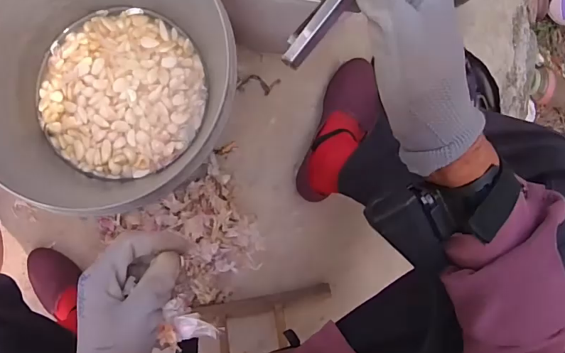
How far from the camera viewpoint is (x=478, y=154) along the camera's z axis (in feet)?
0.778

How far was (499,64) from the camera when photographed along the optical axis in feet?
2.691

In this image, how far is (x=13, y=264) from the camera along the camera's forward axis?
659 millimetres

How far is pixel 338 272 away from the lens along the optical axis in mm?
745

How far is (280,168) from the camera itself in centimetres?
73.3

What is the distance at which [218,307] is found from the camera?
0.713m
